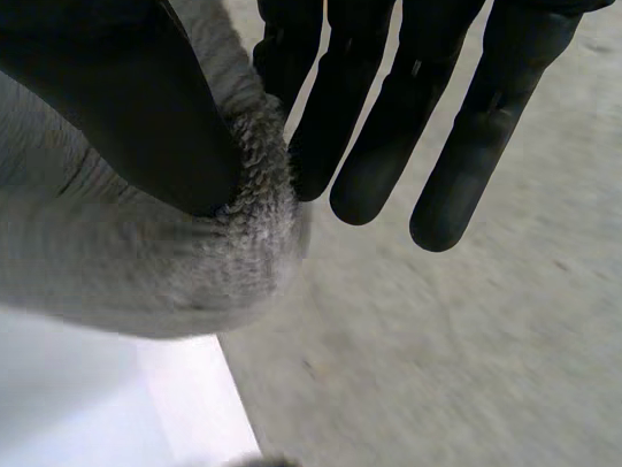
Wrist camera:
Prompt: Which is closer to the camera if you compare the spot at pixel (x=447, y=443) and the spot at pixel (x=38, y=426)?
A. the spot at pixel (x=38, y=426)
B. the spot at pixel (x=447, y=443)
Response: A. the spot at pixel (x=38, y=426)

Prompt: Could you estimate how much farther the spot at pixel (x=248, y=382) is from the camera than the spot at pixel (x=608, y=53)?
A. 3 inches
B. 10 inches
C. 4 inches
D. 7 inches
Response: C. 4 inches

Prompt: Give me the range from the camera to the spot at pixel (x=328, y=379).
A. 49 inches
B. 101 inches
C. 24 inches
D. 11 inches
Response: C. 24 inches

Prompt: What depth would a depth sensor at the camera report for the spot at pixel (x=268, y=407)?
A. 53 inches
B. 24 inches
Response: B. 24 inches

